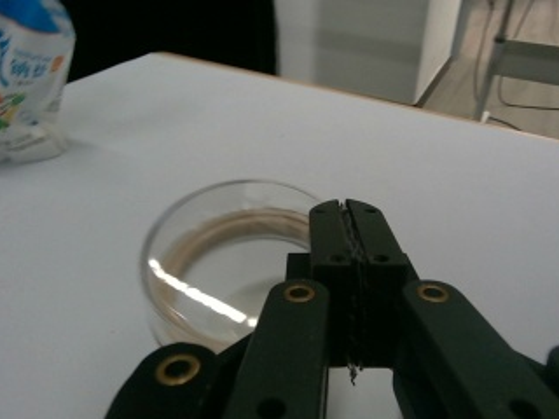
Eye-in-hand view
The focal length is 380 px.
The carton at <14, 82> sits 35.6 centimeters from the camera.
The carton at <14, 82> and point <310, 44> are 163.9 centimeters apart.
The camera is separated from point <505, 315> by 22.5 centimeters.
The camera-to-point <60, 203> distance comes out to 34.4 centimeters.
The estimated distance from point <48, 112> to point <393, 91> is 157.6 centimeters.
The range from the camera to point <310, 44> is 180.0 centimeters.
